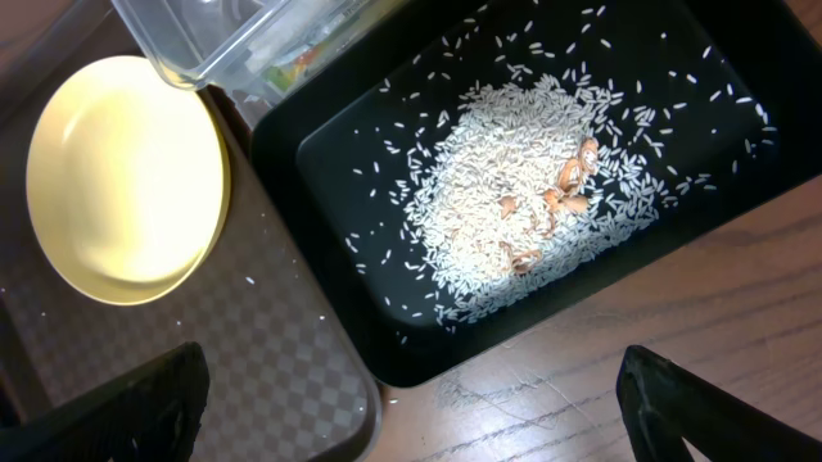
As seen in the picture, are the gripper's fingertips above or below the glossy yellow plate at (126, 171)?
Below
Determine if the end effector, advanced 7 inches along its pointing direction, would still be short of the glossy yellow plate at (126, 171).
Yes
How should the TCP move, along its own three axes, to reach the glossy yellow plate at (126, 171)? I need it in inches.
8.8 to the left, then 0.9 down, then 9.6 forward
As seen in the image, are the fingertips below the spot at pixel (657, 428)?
No
